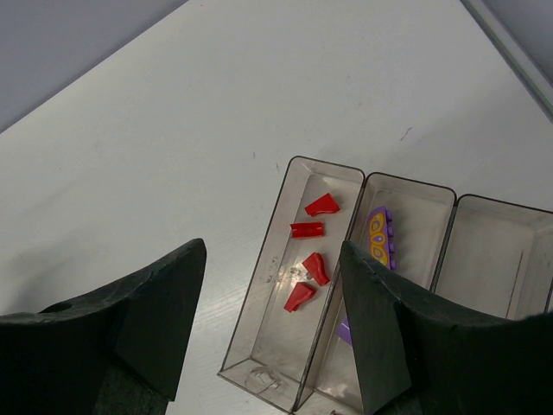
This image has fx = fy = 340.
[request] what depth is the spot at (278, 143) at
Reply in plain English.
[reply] In camera coordinates, the spot at (278, 143) has a depth of 42.3 cm.
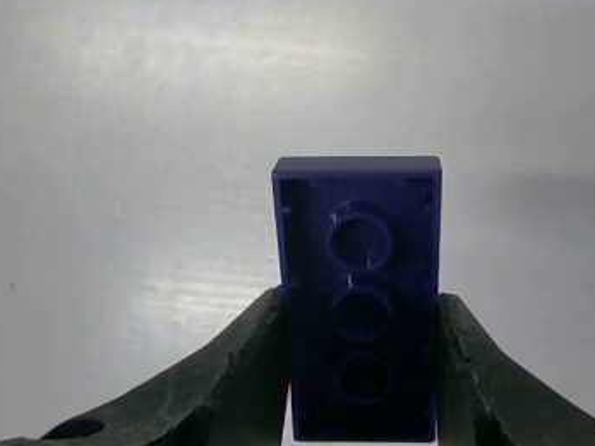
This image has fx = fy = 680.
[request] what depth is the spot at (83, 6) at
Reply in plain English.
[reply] In camera coordinates, the spot at (83, 6) has a depth of 28.3 cm.
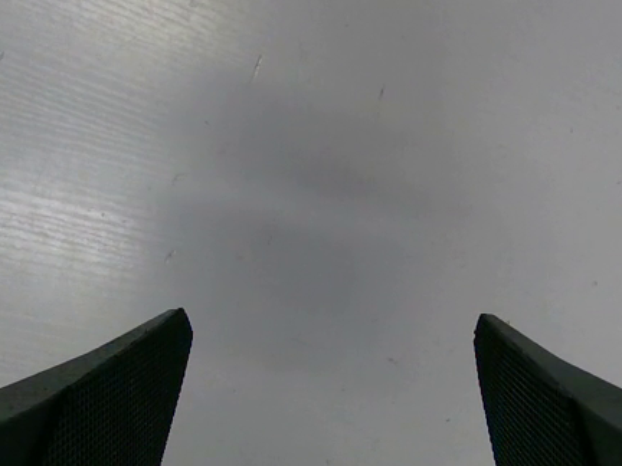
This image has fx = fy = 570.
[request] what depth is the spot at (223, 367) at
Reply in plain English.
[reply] In camera coordinates, the spot at (223, 367) has a depth of 31.4 cm.
